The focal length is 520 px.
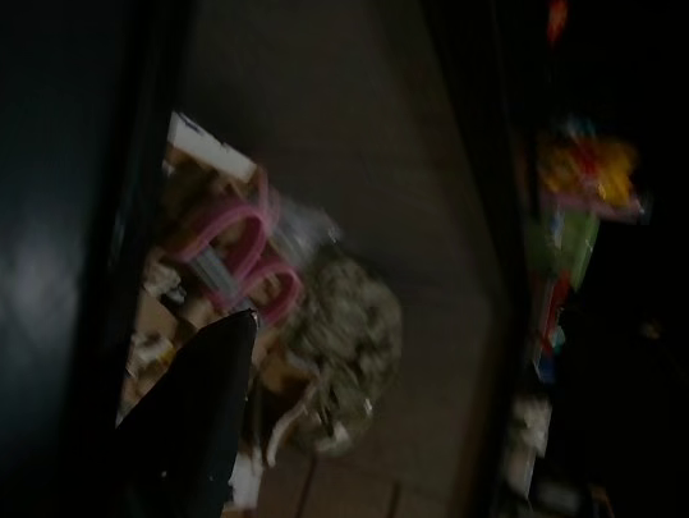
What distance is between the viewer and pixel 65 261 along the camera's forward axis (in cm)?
7.1

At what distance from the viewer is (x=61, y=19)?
64 mm

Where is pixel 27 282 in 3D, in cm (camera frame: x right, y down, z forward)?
(-4.1, 0.3, 6.8)

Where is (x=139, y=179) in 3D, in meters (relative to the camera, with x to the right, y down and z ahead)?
(-0.030, -0.012, 0.076)

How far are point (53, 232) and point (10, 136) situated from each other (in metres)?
0.01

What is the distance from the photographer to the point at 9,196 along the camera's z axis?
0.207ft

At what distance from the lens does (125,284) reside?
0.08 meters

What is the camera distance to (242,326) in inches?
4.03

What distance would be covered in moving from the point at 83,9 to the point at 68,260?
0.106 feet

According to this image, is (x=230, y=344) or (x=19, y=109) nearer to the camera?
(x=19, y=109)

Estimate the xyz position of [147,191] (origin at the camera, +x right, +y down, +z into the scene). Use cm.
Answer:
(-3.0, -1.0, 7.9)

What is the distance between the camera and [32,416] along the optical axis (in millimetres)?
71

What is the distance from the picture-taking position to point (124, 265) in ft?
0.25

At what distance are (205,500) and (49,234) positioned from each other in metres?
0.04

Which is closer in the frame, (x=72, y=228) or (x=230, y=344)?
(x=72, y=228)

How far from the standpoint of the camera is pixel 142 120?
0.235 ft

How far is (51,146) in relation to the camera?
66 mm

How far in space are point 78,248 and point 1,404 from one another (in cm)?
2.2

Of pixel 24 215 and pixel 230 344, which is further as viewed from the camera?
pixel 230 344
